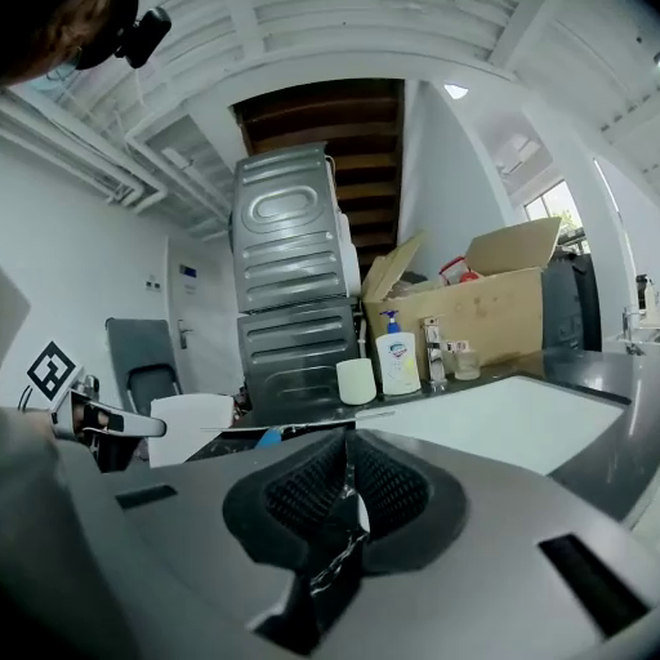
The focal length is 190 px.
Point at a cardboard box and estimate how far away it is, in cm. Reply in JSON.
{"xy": [494, 310], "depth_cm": 49.7}
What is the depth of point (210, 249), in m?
2.569
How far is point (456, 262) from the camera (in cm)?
61.6
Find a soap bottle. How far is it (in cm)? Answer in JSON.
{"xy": [396, 347], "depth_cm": 44.5}
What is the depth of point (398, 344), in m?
0.444
